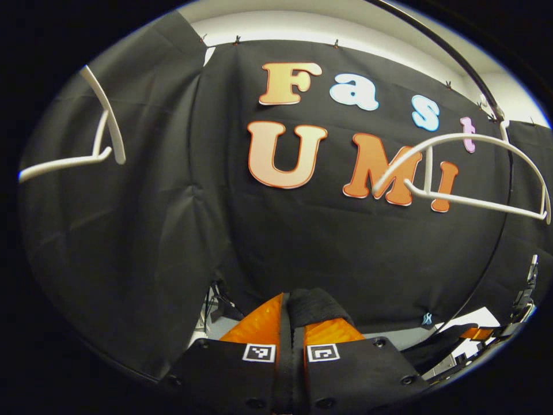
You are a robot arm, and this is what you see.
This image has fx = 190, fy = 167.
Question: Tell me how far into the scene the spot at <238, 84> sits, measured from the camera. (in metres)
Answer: 0.681 metres

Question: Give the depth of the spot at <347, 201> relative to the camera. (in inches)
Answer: 29.8 inches

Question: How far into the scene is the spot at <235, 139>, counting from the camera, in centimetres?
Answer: 76.9 centimetres

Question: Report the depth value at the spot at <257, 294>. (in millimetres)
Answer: 962 millimetres

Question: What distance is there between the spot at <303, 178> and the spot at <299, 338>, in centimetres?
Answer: 71.3 centimetres

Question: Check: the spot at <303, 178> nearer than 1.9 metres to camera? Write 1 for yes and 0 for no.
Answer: 1

